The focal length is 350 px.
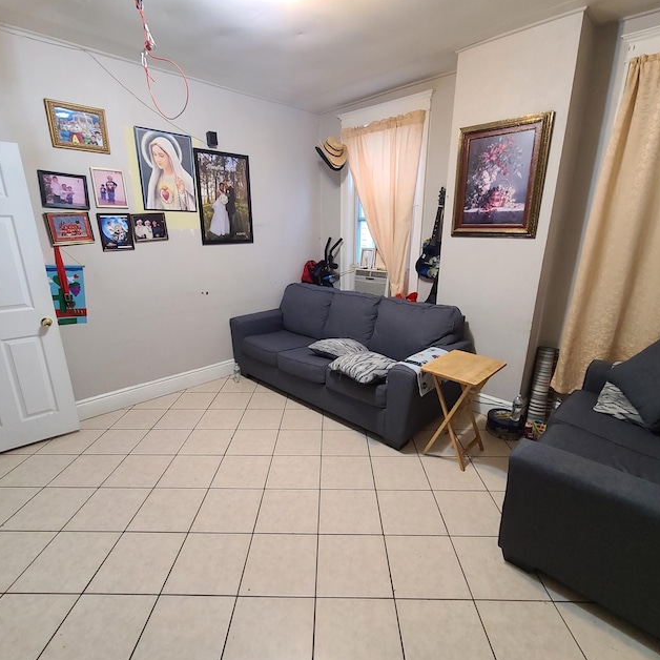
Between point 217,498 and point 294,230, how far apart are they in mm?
2797

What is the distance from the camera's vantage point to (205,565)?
156 centimetres

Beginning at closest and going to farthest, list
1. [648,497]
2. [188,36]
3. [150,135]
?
[648,497] < [188,36] < [150,135]

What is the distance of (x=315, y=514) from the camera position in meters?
1.83

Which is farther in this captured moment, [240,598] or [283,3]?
[283,3]

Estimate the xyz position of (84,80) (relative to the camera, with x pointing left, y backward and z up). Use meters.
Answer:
(1.70, -2.39, 1.73)

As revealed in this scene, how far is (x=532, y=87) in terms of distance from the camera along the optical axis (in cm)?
220

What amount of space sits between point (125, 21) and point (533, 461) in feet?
10.5

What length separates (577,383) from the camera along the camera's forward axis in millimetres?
2470

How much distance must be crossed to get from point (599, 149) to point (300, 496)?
2.92 metres

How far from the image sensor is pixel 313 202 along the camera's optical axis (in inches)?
155

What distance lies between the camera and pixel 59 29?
7.06ft

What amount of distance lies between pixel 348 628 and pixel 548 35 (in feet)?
10.7

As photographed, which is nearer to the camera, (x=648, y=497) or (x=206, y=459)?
(x=648, y=497)

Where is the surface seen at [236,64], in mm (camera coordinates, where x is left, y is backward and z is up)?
(704, -2615, 2009)

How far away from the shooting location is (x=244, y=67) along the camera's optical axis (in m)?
2.67

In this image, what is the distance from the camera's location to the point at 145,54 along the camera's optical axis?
2152mm

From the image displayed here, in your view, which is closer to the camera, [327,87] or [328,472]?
[328,472]

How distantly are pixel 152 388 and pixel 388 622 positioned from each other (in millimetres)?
2605

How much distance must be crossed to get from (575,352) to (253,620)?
251 cm

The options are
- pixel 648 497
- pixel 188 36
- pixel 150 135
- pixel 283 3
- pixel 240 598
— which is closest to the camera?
pixel 648 497

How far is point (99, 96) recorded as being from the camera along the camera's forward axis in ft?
8.08

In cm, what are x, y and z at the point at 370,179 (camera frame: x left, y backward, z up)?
(-40, -340, 148)
